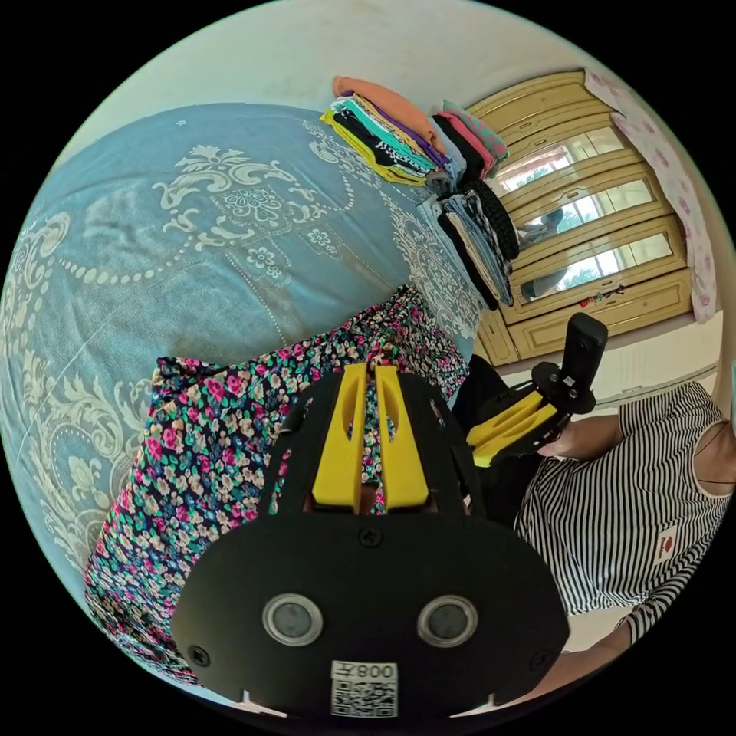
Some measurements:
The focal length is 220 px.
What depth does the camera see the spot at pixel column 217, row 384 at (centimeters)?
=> Around 17 cm.
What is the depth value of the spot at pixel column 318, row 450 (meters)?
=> Roughly 0.08 m from the viewpoint.
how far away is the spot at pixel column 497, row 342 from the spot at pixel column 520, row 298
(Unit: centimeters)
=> Somewhere around 44 cm.
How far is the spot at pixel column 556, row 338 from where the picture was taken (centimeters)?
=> It's 127 cm away.
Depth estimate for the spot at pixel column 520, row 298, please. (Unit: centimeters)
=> Roughly 126 cm from the viewpoint.
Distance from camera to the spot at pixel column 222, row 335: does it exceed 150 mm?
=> yep
